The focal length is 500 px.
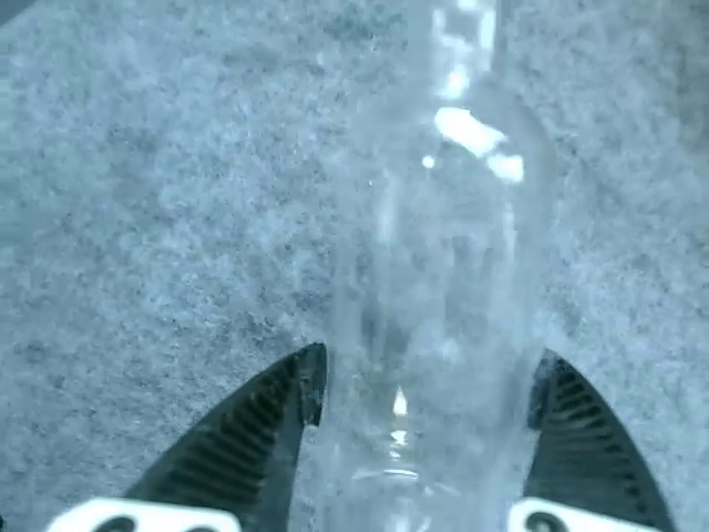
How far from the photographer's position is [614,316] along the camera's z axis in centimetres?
19.4

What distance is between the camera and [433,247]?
0.537ft

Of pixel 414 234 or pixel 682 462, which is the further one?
pixel 682 462

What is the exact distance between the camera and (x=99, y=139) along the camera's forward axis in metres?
0.194

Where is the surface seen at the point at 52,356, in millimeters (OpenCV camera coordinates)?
(-122, 35, 194)

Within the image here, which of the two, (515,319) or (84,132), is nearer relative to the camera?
(515,319)

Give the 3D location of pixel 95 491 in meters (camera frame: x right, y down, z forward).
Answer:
(-0.105, 0.087, 0.193)

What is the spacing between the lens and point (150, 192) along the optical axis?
0.193m

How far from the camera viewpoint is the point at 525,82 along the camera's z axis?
0.628 feet

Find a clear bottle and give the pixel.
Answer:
(443, 255)

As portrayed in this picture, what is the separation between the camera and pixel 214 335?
7.61 inches

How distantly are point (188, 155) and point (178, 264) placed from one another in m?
0.042

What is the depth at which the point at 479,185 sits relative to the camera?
0.543ft

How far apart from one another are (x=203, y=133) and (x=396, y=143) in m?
0.078

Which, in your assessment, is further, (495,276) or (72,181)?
(72,181)

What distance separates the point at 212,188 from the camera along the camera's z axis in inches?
7.59

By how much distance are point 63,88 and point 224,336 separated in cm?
11.5

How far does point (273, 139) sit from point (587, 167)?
0.399 feet
